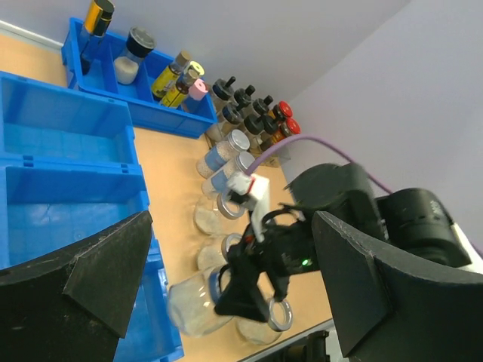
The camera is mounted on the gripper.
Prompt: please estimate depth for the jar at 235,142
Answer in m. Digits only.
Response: 0.670

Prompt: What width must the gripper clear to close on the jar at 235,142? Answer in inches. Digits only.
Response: 2.0

